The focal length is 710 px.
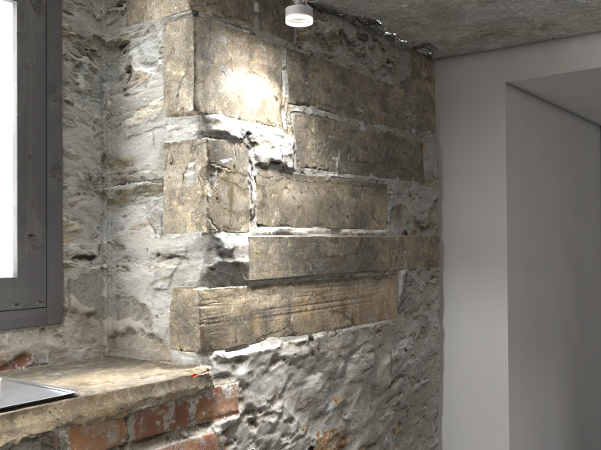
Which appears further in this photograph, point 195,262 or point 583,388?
point 583,388

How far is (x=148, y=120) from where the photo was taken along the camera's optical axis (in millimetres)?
1967

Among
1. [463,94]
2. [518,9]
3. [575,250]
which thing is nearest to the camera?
[518,9]

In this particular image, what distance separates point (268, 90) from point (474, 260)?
122cm

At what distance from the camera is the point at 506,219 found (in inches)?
108

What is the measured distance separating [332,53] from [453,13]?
0.43 meters

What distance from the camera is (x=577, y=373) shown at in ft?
11.2

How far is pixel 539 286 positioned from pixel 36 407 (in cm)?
222

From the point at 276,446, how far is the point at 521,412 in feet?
4.08

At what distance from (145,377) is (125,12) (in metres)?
1.03

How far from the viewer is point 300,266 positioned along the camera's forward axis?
7.04 ft

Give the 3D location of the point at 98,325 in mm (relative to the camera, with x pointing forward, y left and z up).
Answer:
(2037, 571, -285)

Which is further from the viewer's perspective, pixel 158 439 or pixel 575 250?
pixel 575 250

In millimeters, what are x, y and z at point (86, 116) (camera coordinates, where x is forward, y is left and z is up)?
(2018, 598, 305)

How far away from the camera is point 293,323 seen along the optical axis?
6.99 ft

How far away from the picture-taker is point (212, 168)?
1.88m

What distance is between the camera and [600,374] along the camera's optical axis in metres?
3.74

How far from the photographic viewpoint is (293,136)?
215cm

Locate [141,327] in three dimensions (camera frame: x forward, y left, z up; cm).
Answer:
(197, 44, -28)

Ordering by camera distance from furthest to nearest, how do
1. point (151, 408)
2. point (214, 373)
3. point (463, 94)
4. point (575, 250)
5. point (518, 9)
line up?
1. point (575, 250)
2. point (463, 94)
3. point (518, 9)
4. point (214, 373)
5. point (151, 408)

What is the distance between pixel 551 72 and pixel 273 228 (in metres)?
1.31

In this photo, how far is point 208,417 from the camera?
1833 mm

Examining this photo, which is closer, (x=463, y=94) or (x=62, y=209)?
(x=62, y=209)
